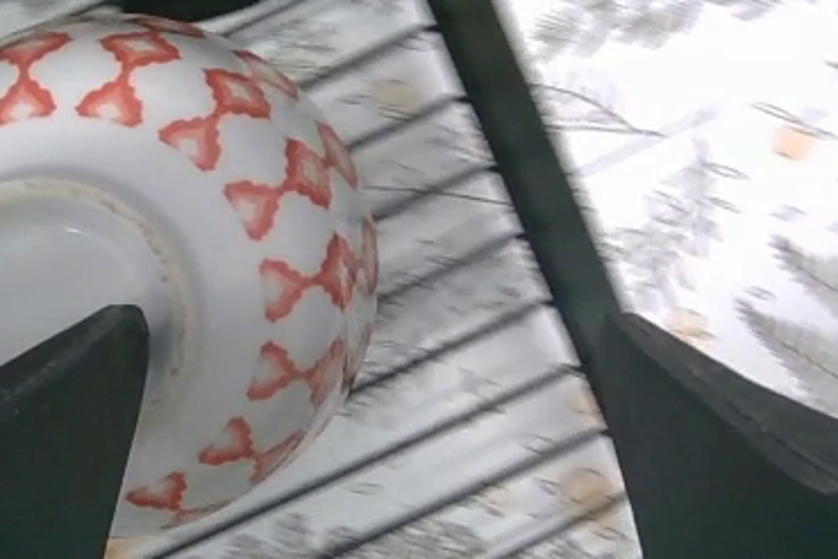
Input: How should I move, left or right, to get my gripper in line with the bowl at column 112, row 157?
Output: left
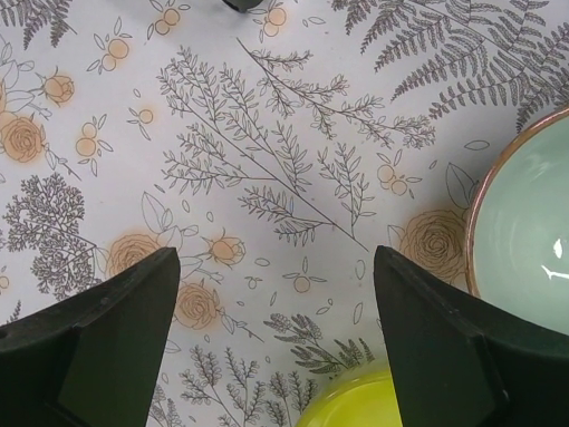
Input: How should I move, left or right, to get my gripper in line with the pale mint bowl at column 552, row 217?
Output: right
